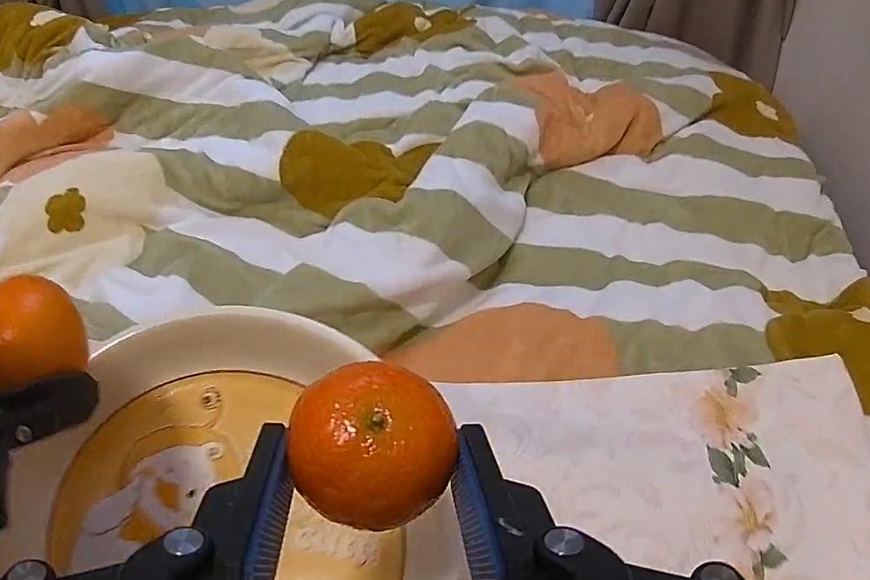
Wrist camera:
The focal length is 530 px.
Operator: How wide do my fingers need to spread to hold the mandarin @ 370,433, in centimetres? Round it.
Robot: 4 cm
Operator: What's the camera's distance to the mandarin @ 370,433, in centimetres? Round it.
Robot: 10 cm
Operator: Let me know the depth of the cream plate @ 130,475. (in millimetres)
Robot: 220 mm
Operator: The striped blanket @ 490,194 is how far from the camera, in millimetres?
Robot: 543 mm
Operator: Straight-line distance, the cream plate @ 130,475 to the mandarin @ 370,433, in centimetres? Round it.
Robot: 17 cm
